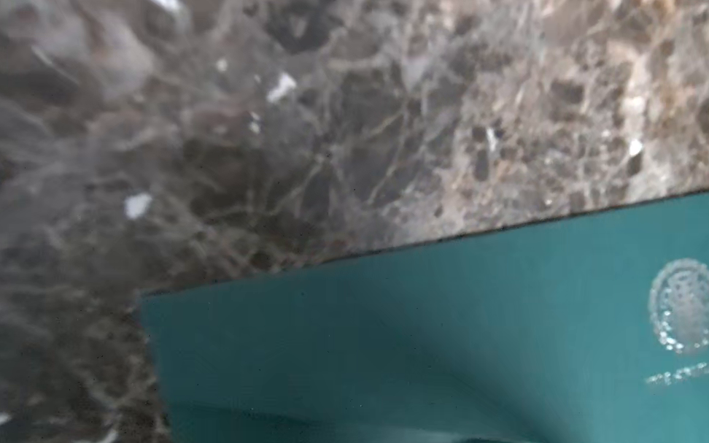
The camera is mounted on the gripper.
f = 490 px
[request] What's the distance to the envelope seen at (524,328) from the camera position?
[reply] Around 102mm.
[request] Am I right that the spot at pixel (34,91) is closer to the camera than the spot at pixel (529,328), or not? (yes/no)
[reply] Yes.
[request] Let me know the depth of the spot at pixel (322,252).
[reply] Around 93mm.
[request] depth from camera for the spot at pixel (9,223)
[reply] Around 83mm.
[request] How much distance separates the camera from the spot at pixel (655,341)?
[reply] Around 109mm.
